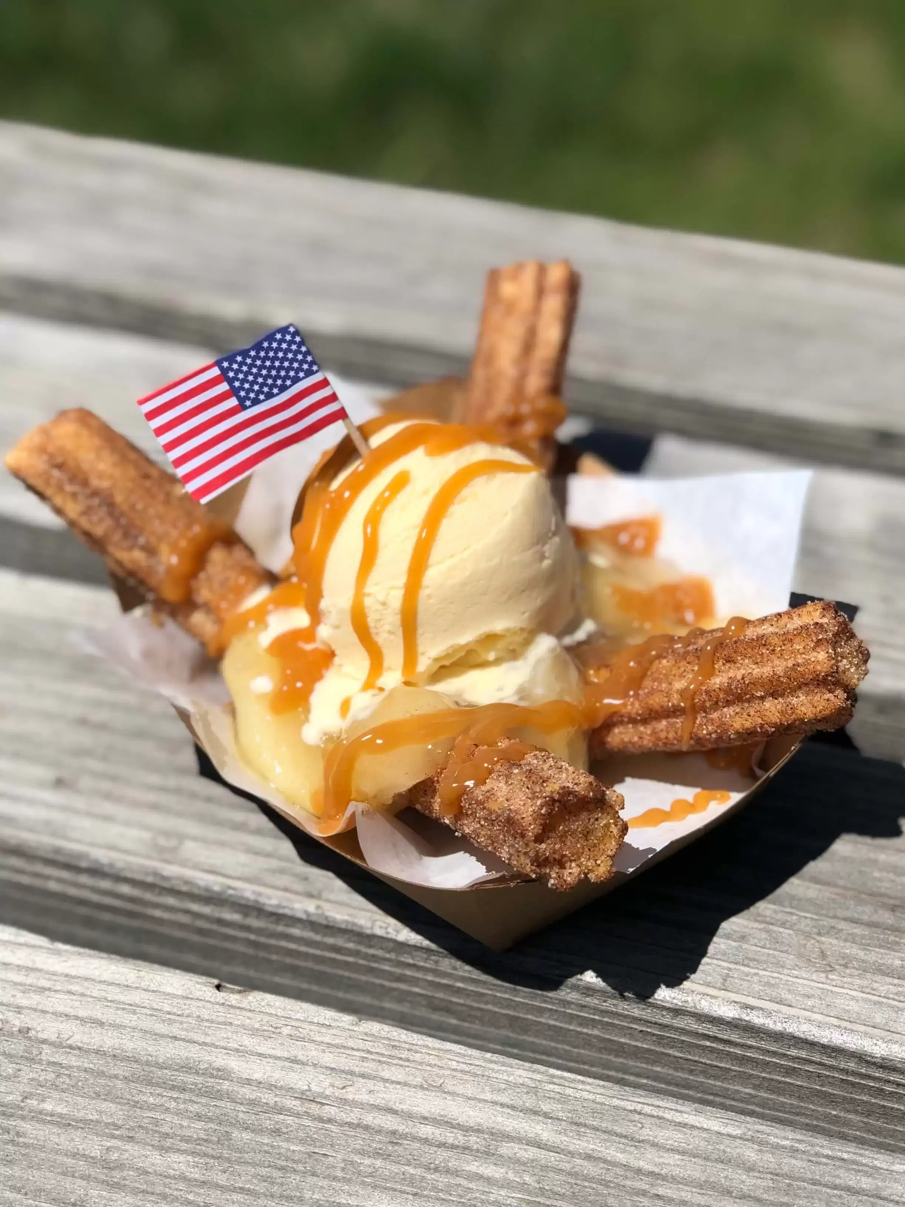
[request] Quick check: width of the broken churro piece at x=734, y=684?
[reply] 2.0 cm
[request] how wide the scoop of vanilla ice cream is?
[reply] 6.5 cm
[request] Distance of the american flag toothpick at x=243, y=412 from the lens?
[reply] 31.0 cm
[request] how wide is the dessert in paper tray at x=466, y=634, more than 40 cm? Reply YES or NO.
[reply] NO
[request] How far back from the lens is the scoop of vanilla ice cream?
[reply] 30.9 cm
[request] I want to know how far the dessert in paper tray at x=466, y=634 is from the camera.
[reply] 31.2 cm
